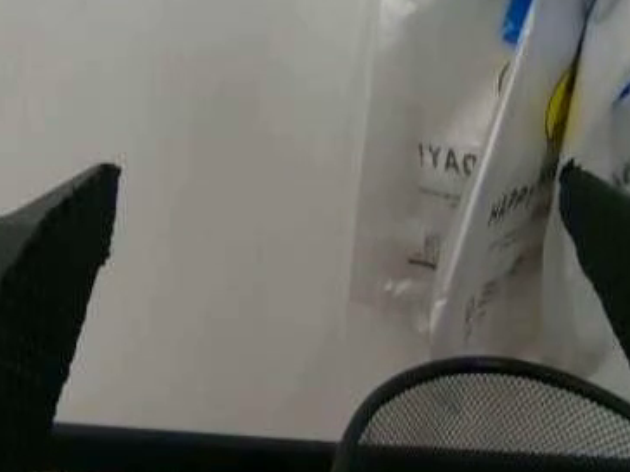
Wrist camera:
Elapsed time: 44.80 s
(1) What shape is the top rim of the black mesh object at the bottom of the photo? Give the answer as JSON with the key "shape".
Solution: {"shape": "curved"}
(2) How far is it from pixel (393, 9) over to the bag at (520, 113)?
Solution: roughly 11.5 cm
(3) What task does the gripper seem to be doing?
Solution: Possibly reaching toward the plastic bags
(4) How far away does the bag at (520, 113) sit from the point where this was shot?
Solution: roughly 39.7 cm
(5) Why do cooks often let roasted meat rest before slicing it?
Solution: Resting helps the meat keep more of its juices when it is cut.
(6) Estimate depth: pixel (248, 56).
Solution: roughly 46.4 cm
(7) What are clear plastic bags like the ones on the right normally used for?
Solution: Holding or packaging small items
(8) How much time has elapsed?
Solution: The elapsed time is 44.80 s.
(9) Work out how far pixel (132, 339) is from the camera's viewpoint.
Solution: roughly 55.8 cm
